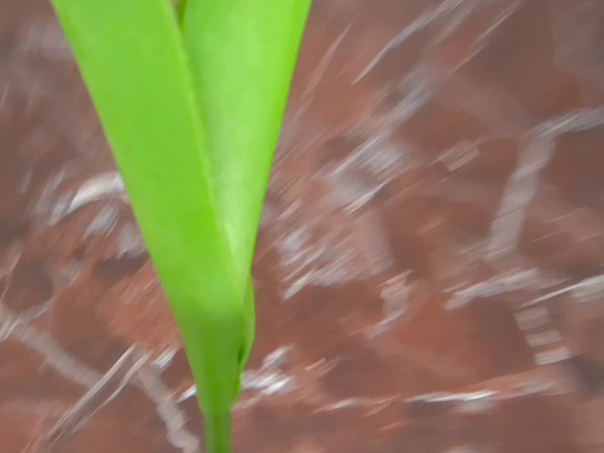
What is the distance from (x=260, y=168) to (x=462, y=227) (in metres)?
0.237

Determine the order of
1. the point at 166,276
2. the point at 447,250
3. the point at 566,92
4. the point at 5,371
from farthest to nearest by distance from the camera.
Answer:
1. the point at 566,92
2. the point at 447,250
3. the point at 5,371
4. the point at 166,276

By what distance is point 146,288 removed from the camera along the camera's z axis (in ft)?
0.766

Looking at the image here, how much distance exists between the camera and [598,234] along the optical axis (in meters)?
0.301

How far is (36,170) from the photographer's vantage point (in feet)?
0.774

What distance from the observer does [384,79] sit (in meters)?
0.299

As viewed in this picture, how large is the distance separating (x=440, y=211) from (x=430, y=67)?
3.47 inches

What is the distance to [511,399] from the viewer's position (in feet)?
0.864

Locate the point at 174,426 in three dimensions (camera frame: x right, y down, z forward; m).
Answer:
(-0.065, 0.093, 0.220)

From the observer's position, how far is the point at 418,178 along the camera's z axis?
0.286 m

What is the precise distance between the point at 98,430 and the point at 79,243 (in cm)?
9.0

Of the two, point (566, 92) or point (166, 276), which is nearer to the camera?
point (166, 276)

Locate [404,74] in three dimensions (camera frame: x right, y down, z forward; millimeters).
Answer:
(60, -88, 303)

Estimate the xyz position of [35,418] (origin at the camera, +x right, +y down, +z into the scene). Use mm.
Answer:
(-131, 88, 206)

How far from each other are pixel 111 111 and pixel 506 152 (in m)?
0.285

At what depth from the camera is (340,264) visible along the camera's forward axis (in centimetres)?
26.1

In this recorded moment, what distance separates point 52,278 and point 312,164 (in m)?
0.156

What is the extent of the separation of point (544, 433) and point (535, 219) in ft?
0.360

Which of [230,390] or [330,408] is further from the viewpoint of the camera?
[330,408]

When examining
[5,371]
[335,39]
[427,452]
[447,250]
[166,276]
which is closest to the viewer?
[166,276]

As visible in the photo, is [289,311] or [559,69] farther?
[559,69]

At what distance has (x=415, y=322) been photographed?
10.32 inches

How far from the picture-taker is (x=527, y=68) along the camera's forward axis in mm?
323
